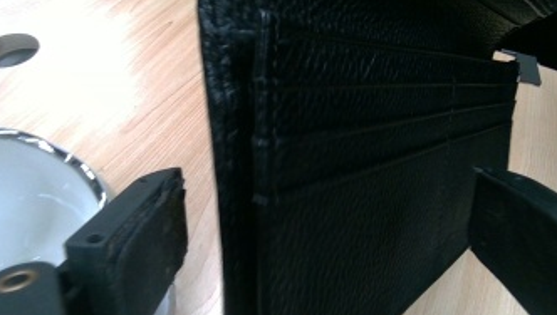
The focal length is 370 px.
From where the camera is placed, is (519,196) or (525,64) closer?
(519,196)

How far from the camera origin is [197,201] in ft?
0.85

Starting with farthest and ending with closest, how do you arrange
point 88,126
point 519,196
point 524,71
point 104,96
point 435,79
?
1. point 524,71
2. point 104,96
3. point 88,126
4. point 435,79
5. point 519,196

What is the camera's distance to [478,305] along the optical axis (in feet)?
0.72

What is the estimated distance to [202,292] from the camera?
22.1 centimetres

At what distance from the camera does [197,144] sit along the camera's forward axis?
288mm

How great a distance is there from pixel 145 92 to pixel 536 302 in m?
0.31

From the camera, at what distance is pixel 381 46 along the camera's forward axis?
84mm

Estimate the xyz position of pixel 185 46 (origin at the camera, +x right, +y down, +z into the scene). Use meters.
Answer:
(-0.090, -0.108, 0.358)

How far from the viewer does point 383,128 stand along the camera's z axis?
0.286ft

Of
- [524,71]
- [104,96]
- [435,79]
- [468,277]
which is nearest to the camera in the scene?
[435,79]

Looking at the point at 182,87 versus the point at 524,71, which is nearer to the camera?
the point at 182,87

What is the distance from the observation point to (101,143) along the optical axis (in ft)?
0.93

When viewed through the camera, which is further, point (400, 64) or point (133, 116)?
point (133, 116)

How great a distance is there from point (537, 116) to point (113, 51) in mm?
394

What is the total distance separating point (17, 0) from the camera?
0.39 metres

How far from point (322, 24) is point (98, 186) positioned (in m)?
0.13

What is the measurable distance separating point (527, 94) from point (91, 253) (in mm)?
387

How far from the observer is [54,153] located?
0.17 metres

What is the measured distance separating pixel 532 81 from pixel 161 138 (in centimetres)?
34.8

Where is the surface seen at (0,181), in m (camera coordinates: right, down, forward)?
(-0.138, 0.012, 0.183)

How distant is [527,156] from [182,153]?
27.8 cm

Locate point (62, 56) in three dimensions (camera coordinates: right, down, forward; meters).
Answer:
(-0.198, -0.093, 0.341)
